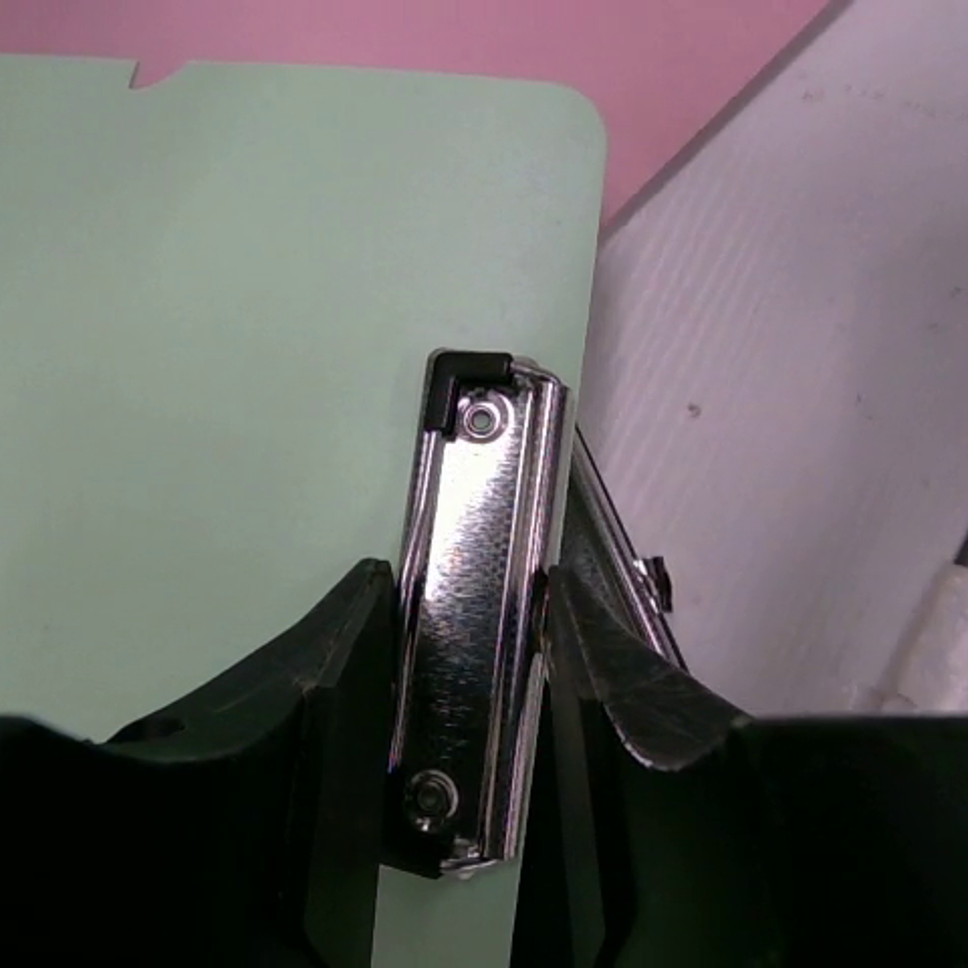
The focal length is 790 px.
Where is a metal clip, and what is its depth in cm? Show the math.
Location: (482, 499)
Edges: (448, 870), (497, 354)
Apparent size = sqrt((497 - 448)**2 + (870 - 354)**2) = 518 px
Real size ~ 9.5 cm
Depth = focal length * real size / apparent size = 790 * 9.5 / 518 = 14.5 cm
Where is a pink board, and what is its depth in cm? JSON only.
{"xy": [660, 65], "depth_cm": 19.8}
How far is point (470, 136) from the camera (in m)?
0.172
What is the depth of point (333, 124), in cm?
17.5
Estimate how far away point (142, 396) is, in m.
0.173
